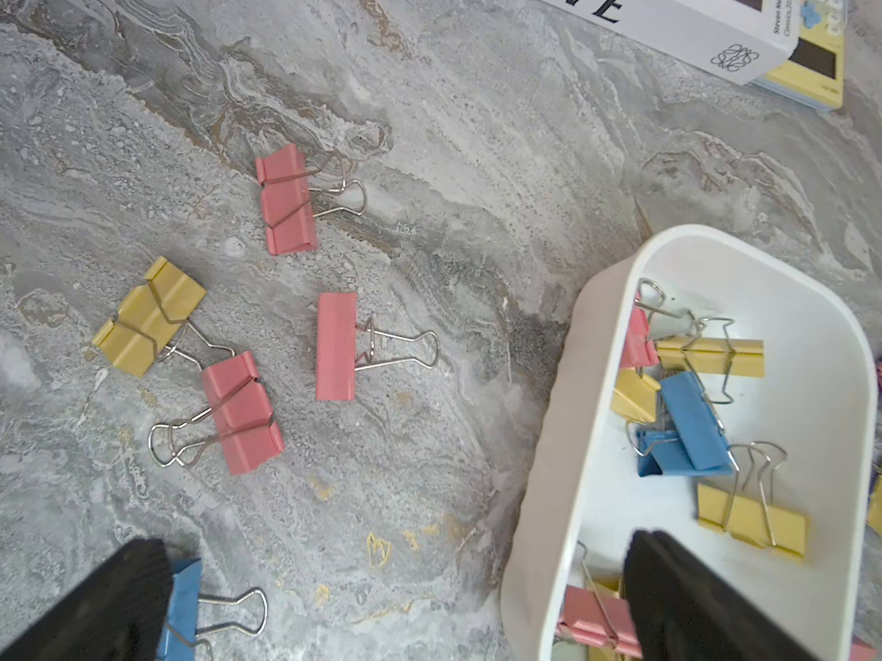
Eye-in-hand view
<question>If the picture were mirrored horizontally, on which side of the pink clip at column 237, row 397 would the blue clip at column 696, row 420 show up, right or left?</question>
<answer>left</answer>
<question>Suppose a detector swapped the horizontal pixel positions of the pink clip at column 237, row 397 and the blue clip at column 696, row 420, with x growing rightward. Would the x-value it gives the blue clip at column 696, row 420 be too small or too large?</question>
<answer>too small</answer>
